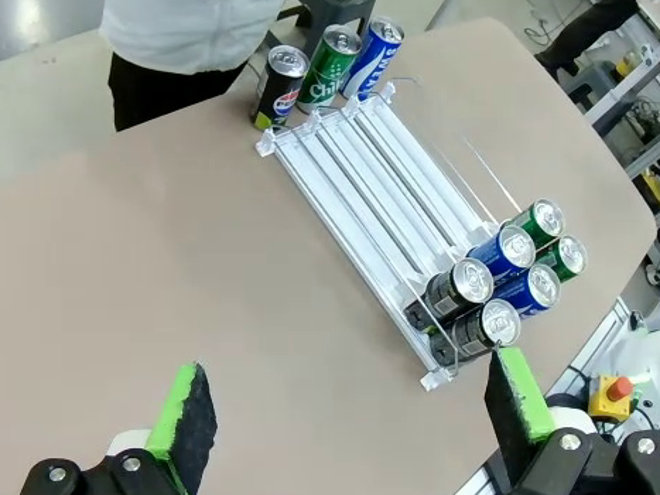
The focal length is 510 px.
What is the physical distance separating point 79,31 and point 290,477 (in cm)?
186.0

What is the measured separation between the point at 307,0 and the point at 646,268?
79.01 inches

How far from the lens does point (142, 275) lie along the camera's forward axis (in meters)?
0.540

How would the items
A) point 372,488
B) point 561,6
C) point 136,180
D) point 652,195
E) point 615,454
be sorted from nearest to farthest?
1. point 615,454
2. point 372,488
3. point 136,180
4. point 652,195
5. point 561,6

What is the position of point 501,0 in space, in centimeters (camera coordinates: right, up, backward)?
(103.4, 147.7, -270.8)

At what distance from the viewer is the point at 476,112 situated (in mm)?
844

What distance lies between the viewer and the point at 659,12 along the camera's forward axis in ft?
5.219

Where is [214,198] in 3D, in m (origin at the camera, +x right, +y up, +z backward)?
(-0.141, 0.059, -0.609)

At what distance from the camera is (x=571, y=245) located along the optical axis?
59.2 centimetres

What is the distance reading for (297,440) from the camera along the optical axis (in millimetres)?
528

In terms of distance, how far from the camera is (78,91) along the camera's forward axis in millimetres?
1595

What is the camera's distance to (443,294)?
0.543 m

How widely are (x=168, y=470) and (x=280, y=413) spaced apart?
1.451 feet

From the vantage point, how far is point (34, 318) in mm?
478

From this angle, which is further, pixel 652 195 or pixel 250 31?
pixel 652 195

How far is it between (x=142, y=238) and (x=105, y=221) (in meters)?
0.048

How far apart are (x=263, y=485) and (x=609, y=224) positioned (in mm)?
759

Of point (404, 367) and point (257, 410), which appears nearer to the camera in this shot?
point (257, 410)

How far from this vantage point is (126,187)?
1.887ft

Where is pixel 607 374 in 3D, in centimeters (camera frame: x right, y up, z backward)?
(55.7, -25.4, -90.1)

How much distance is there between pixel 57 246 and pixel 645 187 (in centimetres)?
241.5

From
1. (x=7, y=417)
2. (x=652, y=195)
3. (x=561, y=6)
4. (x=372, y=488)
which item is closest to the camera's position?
(x=7, y=417)

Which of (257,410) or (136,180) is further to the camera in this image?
(136,180)
